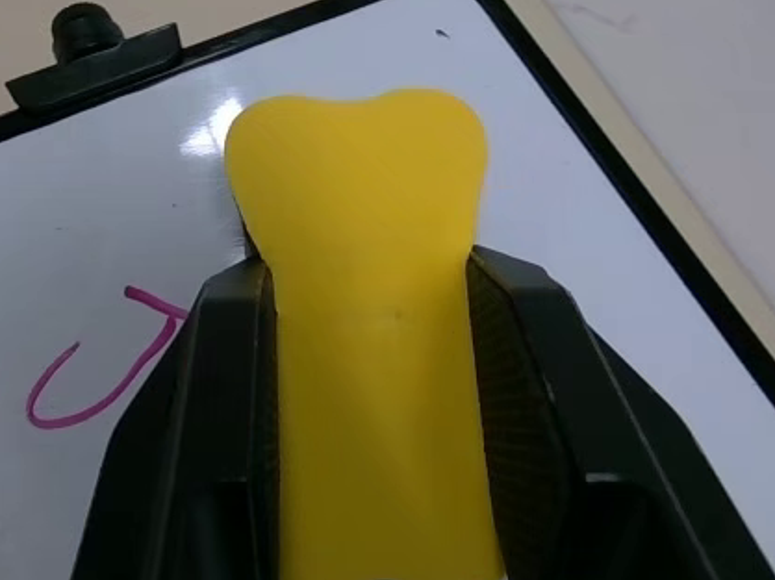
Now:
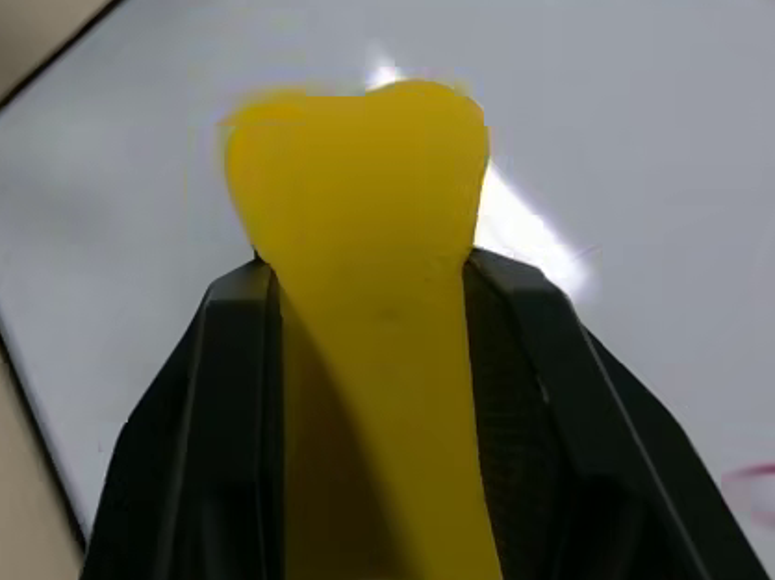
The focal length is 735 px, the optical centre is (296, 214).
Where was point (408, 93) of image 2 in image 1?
moved
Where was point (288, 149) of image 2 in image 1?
moved
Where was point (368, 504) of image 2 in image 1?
moved
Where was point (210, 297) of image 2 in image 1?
on the gripper
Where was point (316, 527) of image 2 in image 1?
moved
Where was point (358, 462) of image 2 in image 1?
moved
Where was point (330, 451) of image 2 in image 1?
moved
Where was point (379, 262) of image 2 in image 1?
moved
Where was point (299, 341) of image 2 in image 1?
moved
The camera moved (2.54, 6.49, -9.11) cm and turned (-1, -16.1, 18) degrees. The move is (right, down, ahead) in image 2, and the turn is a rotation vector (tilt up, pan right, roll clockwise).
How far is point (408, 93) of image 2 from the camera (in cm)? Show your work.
Same point in image 1: it moved, so can't triangulate
Depth ≈ 10.0 cm
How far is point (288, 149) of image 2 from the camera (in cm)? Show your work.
Same point in image 1: it moved, so can't triangulate
Depth ≈ 9.9 cm
